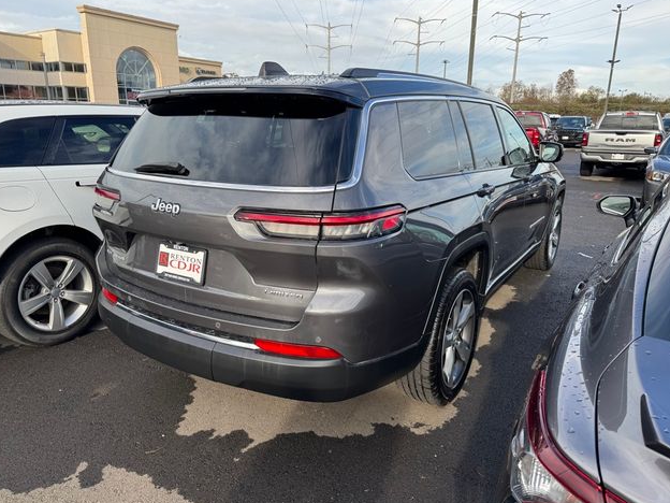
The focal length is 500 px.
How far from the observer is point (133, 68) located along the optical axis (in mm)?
54188

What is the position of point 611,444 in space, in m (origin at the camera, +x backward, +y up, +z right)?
(-1.07, -0.41, 0.59)

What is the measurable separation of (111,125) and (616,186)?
1282 centimetres

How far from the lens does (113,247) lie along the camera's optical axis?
2.86 m

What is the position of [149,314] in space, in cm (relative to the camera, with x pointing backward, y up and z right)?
(-262, -33, -97)

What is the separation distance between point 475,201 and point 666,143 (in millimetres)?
8566

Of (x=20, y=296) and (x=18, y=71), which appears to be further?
(x=18, y=71)

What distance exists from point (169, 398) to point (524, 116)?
21.0 m

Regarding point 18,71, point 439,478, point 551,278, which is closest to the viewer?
point 439,478

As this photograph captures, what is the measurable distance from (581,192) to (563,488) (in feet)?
39.9

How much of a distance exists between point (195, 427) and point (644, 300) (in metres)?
2.33

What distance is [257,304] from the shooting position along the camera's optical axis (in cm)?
223

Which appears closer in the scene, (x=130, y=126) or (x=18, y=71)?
(x=130, y=126)

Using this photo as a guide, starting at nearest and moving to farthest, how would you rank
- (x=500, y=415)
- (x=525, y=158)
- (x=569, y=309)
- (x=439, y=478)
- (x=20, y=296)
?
(x=569, y=309), (x=439, y=478), (x=500, y=415), (x=20, y=296), (x=525, y=158)

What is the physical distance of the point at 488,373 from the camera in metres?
3.44

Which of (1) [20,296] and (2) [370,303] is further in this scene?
(1) [20,296]

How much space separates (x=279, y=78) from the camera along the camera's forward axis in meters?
2.57

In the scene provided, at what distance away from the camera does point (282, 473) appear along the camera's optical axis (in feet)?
8.11

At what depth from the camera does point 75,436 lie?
2.74 metres

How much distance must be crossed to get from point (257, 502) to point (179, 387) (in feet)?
3.80

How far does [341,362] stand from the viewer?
7.21 ft

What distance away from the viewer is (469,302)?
3.14 metres

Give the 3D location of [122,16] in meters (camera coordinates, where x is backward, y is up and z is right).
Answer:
(-50.03, 23.51, -21.25)
